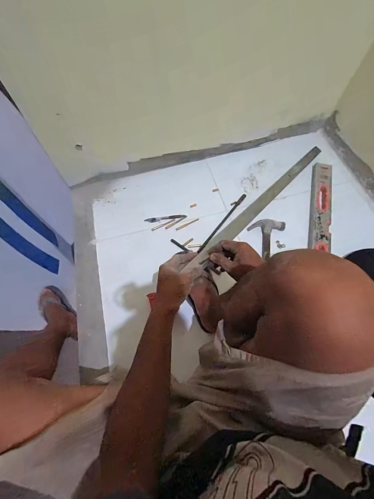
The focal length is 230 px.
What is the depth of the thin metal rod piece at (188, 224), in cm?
79.9
